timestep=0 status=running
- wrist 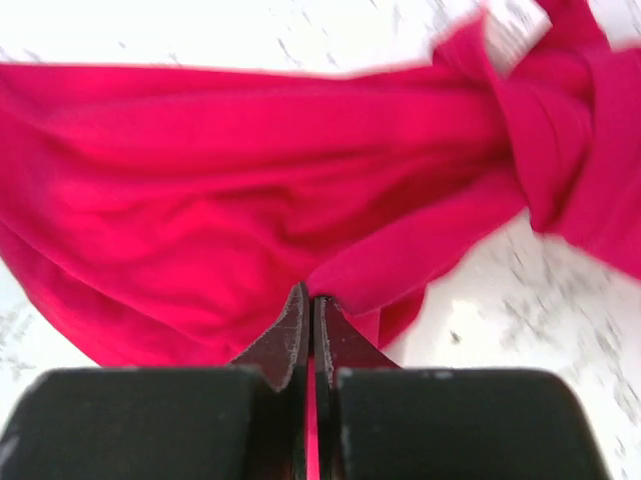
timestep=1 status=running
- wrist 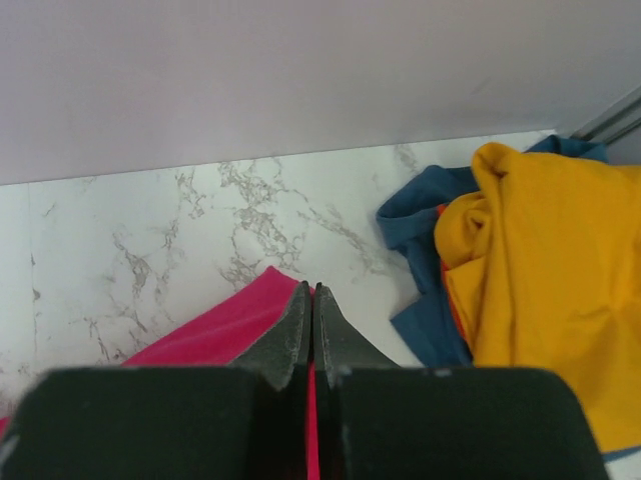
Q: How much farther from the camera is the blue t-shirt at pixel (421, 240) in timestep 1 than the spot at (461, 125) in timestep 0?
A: 106 mm
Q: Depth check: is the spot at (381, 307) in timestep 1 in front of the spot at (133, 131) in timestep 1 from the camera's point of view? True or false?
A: false
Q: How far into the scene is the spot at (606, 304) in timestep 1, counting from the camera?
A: 302 mm
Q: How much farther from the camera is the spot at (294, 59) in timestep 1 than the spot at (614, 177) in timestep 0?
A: 56 mm
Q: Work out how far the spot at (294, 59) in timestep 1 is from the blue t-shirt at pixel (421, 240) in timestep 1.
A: 166 mm
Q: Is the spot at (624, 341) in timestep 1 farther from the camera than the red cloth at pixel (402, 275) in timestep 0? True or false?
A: true
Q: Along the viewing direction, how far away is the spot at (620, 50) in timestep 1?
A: 323 mm
